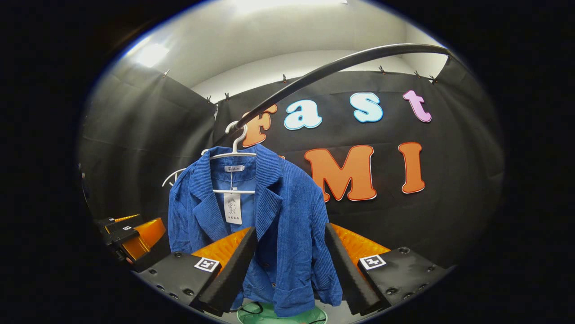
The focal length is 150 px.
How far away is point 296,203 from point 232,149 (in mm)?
235

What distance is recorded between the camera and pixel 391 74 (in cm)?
68.5

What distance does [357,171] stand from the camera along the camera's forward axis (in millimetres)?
700

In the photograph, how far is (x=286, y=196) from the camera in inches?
11.94

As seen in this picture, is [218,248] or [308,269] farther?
[308,269]

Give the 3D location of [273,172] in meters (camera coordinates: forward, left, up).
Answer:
(0.317, 0.033, -0.018)

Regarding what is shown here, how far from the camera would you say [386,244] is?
57.6 cm

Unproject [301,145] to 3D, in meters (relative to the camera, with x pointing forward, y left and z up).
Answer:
(0.836, -0.072, 0.135)

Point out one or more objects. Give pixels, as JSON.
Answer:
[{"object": "green hamper", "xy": [292, 318]}]

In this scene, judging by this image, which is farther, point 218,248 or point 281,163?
point 281,163

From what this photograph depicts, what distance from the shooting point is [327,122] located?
0.801 m

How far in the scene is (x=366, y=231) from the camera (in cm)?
63.8

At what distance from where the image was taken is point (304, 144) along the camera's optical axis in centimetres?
83.0

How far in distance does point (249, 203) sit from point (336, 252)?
277mm

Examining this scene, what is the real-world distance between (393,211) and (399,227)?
12.9cm

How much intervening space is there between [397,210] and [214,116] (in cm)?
157.2

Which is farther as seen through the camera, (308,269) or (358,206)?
(358,206)

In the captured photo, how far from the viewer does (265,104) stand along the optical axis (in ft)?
0.841
